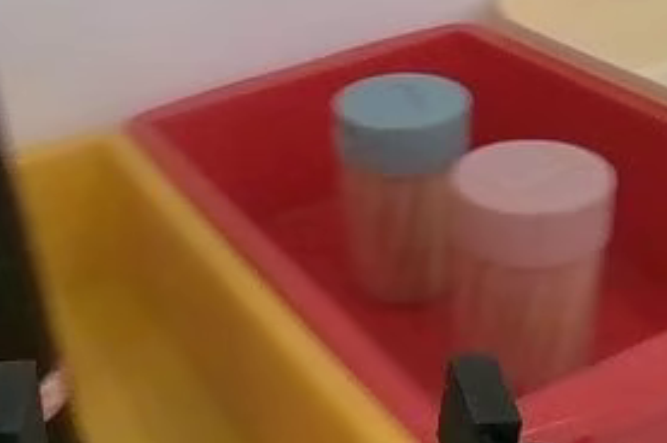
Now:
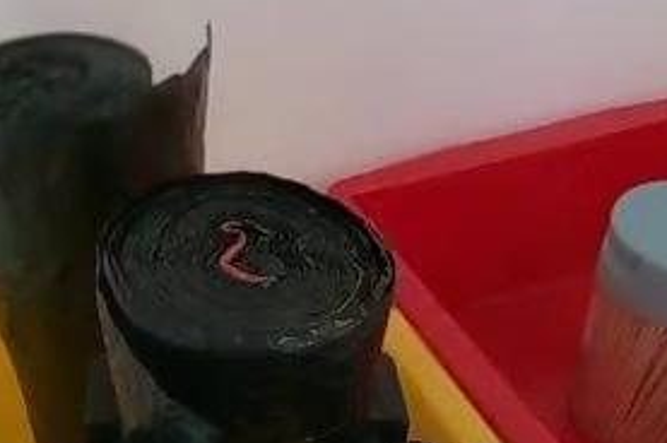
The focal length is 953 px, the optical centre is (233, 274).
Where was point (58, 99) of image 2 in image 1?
out of view
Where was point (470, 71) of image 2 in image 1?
[241, 19]
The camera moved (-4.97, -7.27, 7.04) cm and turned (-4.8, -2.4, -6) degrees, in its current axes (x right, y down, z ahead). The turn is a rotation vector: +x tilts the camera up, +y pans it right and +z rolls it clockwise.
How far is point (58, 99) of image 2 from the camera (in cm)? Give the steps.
Same point in image 1: out of view, so can't triangulate
Depth by eye: about 18.7 cm
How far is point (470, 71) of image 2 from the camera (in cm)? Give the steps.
Same point in image 1: (241, 19)
Lens distortion: small
Without the rotation = (241, 19) rotated by (4.8, 2.4, 6) degrees = (313, -65)
Parallax in x = 313 - 470 = -157 px
Pixels from centre = 313 - 233 = 80 px
Depth = (focal length * move right - pixels from centre * move ahead) / parallax = (953 * (-4.97) - 80 * 7.04) / (-157) = (-4736.41 - 563.2) / (-157) = -5299.61 / (-157) = 33.8 cm
